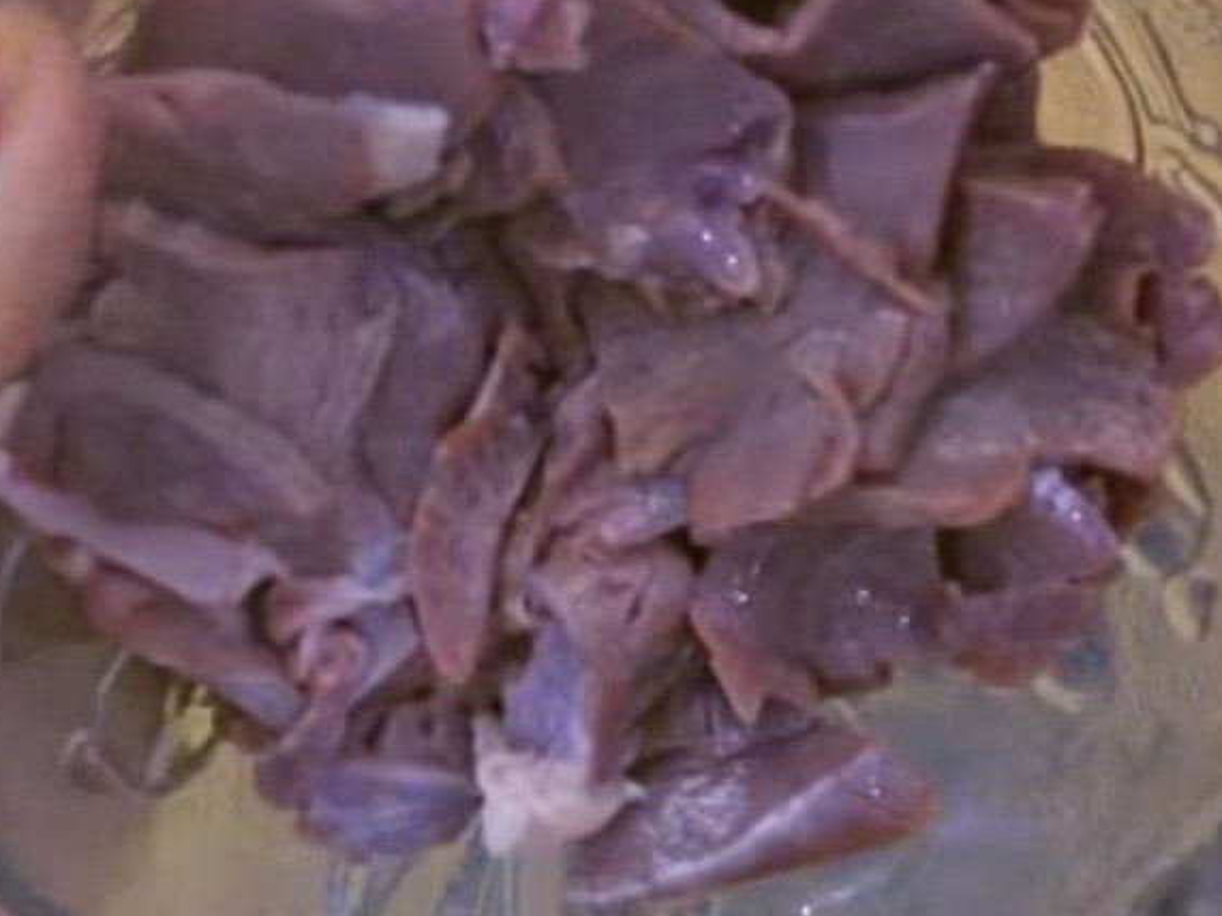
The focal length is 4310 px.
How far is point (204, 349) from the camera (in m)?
0.497
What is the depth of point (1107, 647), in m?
0.546
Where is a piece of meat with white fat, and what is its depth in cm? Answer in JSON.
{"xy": [750, 818], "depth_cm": 52.3}
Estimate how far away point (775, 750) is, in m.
0.525
